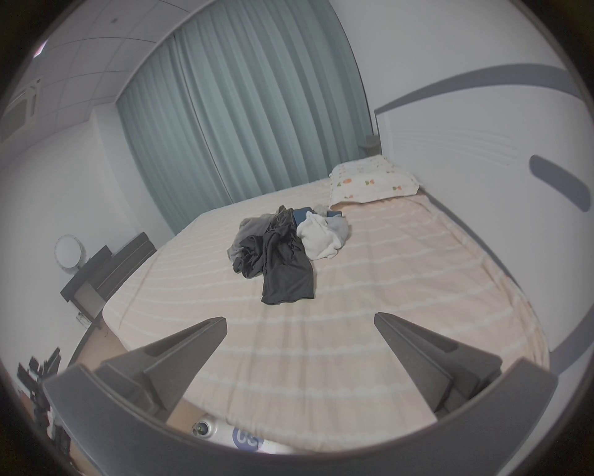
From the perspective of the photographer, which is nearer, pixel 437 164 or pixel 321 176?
pixel 437 164

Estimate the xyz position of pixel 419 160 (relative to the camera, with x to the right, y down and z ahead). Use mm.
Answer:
(539, -337, 547)

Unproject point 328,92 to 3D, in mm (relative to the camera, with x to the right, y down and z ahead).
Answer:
(287, -1319, 1125)

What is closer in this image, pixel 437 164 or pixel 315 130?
pixel 437 164

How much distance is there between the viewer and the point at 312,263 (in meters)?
0.491

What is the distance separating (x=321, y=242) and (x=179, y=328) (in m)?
0.546

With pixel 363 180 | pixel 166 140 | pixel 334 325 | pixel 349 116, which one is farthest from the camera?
pixel 166 140

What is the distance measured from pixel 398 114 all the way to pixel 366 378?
104.1 cm

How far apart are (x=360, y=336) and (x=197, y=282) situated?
2.048ft

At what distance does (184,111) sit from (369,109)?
78.41 inches

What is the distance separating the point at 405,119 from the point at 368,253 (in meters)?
0.683

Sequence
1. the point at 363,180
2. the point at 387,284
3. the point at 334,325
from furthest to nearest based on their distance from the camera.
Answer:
the point at 363,180, the point at 387,284, the point at 334,325

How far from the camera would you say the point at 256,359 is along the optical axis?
0.934 feet

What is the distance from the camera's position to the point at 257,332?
34.1 centimetres

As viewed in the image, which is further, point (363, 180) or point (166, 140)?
point (166, 140)

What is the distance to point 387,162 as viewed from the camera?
88.2cm

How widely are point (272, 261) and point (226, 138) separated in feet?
5.417

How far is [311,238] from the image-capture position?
19.51 inches

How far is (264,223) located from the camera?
646mm

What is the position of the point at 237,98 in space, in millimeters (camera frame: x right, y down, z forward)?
(-590, -1391, 1212)

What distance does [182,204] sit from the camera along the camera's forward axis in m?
2.086

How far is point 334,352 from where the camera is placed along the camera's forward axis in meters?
0.258

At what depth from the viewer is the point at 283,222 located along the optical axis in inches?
24.35
